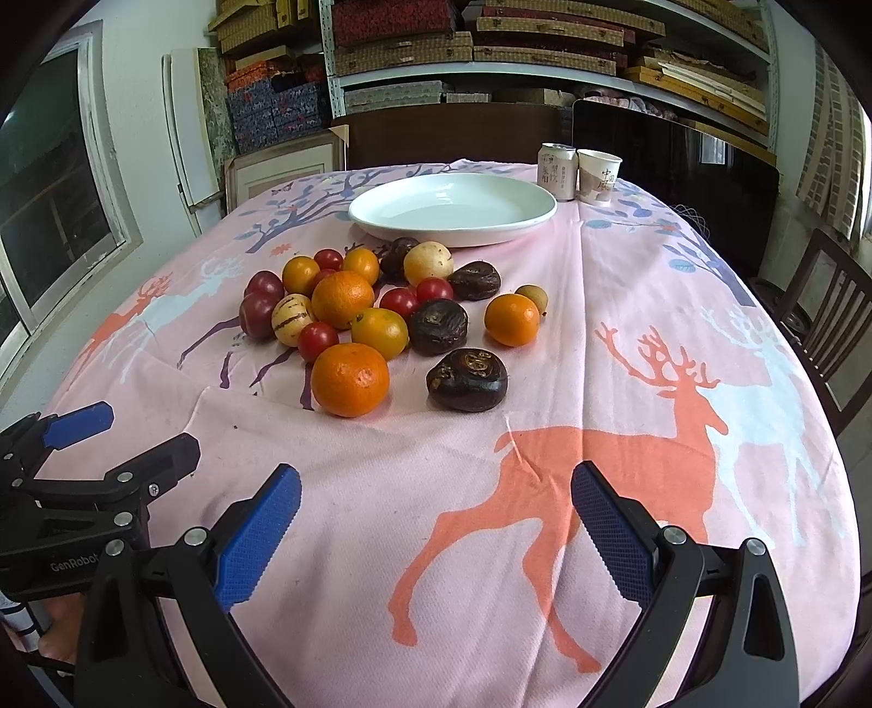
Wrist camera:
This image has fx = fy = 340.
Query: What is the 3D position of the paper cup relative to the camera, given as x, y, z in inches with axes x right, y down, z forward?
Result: (9.3, -11.8, 15.3)
